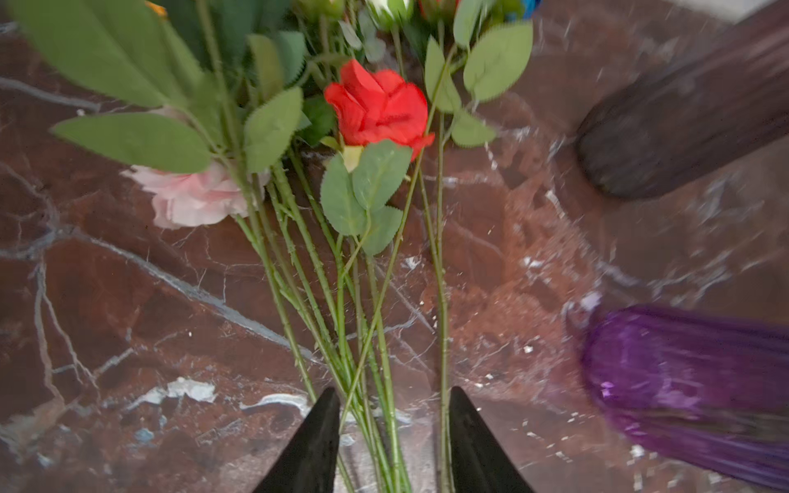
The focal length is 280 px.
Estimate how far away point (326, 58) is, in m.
0.186
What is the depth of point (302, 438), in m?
0.071
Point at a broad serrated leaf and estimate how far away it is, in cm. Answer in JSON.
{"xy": [141, 139], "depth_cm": 13.5}
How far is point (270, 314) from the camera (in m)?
0.212
